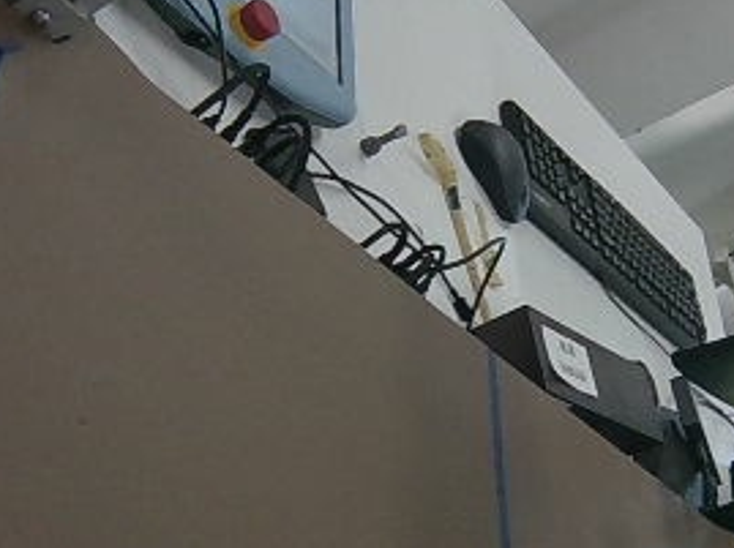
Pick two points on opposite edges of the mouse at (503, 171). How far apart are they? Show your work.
Physical size ≈ 10.1 cm
Endpoints: (472, 121), (527, 209)
Size in pixels = √((527 - 472)² + (209 - 121)²) = 104 px
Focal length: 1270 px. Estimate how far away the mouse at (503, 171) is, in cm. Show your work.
Distance = focal length × physical size / size in pixels = 1270 × 10.1 / 104 = 123.3 cm
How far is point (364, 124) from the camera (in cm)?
106.6
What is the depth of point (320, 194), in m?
0.97
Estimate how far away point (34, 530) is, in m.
0.48
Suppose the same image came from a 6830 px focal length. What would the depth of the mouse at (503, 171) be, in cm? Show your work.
Distance = focal length × physical size / size in pixels = 6830 × 10.1 / 104 = 663.3 cm
